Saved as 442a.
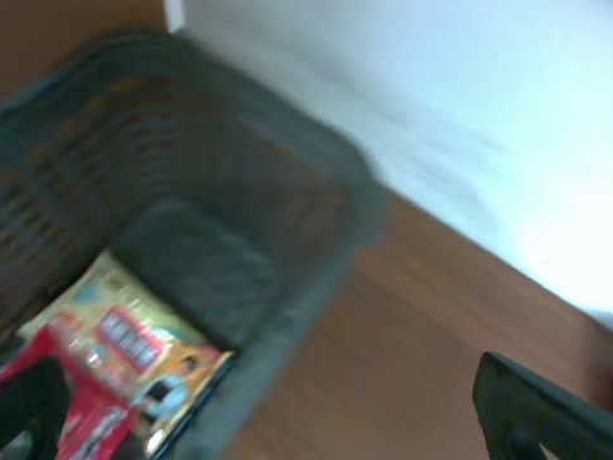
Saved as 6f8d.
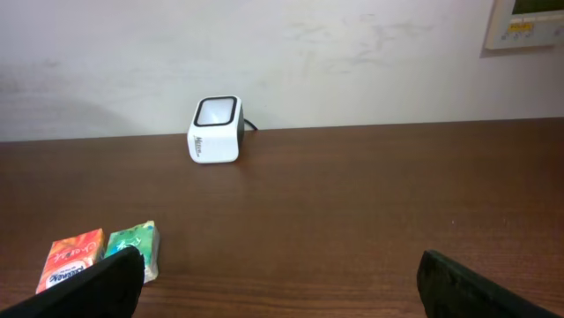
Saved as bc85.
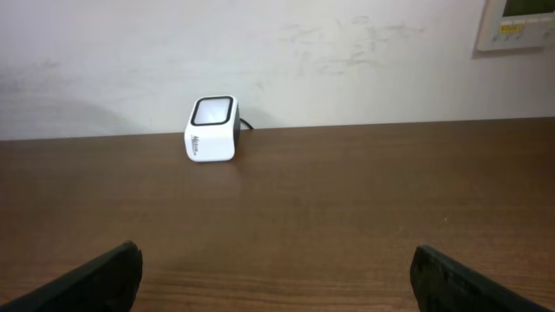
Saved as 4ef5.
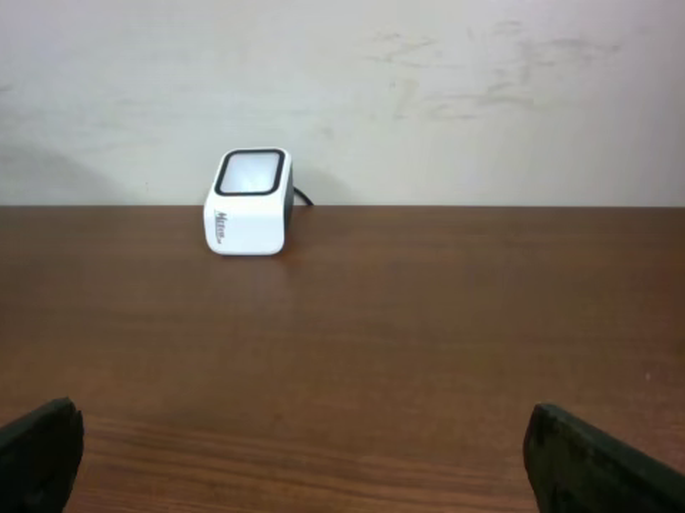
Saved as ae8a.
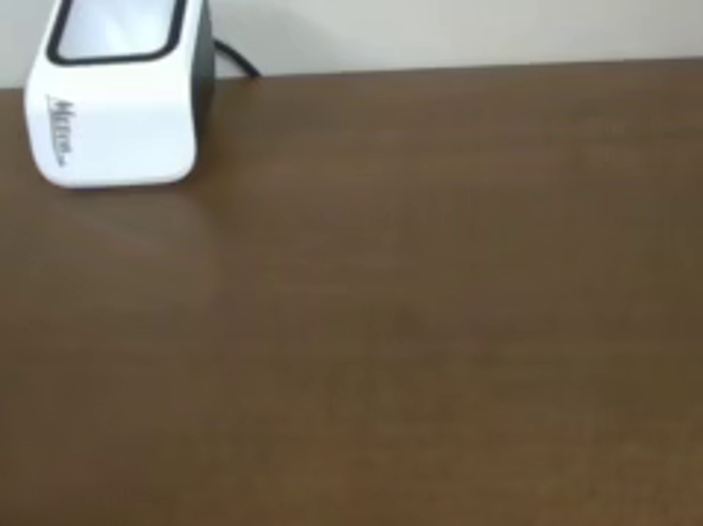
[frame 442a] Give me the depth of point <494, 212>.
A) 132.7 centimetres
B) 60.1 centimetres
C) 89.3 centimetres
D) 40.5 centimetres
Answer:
B
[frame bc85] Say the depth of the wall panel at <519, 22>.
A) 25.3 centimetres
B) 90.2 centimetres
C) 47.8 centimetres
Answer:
C
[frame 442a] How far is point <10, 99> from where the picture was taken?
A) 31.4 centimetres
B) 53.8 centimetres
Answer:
A
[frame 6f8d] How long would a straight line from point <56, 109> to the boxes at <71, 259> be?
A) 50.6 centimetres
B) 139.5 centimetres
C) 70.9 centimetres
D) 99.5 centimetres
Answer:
A
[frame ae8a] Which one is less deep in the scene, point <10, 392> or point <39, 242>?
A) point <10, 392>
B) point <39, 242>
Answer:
A
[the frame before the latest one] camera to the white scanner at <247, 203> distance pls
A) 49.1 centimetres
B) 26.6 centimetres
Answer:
A
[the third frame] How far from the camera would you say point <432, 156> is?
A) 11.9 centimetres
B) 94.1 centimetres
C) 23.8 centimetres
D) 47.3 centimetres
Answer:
D
